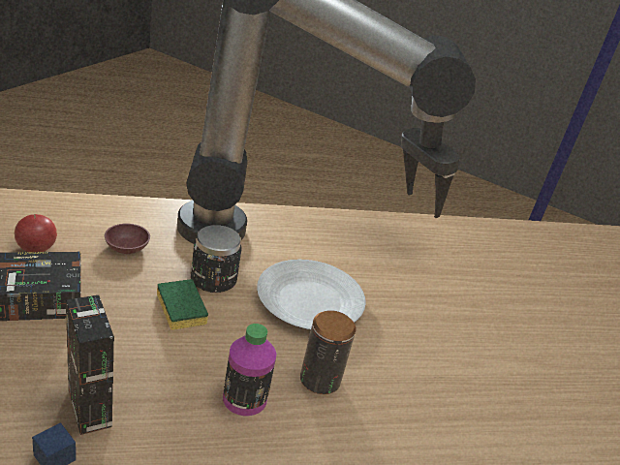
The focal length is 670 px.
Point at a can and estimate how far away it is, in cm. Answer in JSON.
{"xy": [327, 352], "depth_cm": 98.8}
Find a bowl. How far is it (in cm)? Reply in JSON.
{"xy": [127, 237], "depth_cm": 128.0}
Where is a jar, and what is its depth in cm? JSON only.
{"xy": [216, 259], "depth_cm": 115.3}
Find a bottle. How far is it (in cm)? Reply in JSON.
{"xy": [249, 372], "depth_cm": 93.2}
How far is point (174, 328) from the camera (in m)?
1.100
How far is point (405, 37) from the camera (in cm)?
111.0
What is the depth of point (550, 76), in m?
3.479
